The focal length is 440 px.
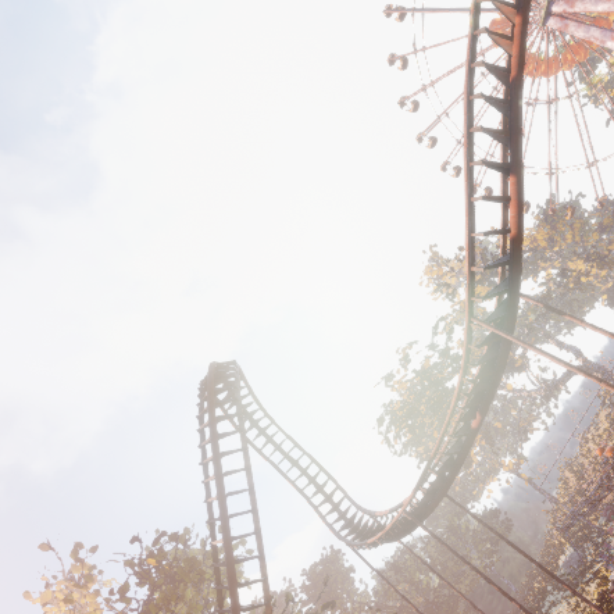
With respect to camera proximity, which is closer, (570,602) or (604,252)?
(570,602)

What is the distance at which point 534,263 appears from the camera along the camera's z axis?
2908 inches

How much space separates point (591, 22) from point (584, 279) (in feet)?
88.8

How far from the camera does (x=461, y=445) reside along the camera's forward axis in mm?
17887

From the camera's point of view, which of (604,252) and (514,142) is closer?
(514,142)

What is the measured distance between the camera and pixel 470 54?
1249cm

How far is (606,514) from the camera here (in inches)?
1475

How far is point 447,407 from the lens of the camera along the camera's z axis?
5411cm

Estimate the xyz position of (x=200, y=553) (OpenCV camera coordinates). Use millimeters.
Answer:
(-5878, 13967, 25059)

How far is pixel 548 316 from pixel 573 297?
1582 centimetres

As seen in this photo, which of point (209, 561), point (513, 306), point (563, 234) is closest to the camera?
point (513, 306)

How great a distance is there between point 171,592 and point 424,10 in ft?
209

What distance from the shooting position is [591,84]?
45.1 metres

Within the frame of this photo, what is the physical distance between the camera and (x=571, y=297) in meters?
65.9

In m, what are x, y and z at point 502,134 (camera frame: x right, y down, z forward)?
(5.53, -4.83, 12.30)

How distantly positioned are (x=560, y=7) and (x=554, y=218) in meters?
37.7

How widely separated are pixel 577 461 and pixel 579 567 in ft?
55.4

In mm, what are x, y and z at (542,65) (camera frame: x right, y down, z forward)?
(25994, -26301, 47975)

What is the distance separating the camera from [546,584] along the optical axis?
137ft

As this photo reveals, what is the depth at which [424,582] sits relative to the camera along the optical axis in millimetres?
75477

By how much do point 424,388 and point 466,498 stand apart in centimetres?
3230

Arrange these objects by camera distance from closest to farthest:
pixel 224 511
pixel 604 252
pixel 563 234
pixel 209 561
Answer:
pixel 224 511 < pixel 209 561 < pixel 604 252 < pixel 563 234

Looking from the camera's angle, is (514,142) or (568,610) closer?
(514,142)
